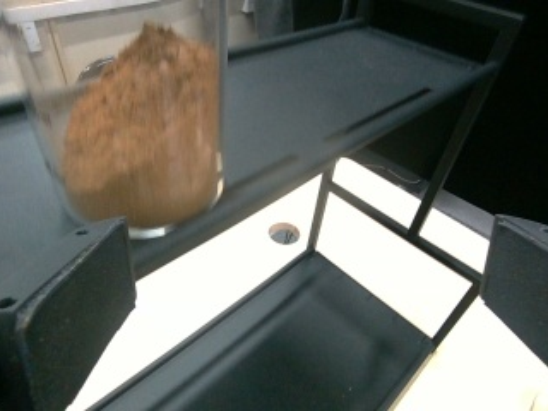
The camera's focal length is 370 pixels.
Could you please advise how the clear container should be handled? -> Please grip it gently around its sides and keep it upright so the contents don't spill.
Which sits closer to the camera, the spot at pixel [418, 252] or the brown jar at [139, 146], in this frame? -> The brown jar at [139, 146].
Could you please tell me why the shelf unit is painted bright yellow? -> It's actually black or dark grey.
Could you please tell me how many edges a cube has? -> Twelve edges
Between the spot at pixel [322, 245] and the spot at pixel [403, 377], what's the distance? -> ~191 mm.
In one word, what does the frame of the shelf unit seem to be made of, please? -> Metal
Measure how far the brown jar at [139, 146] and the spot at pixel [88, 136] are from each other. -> ~17 mm.
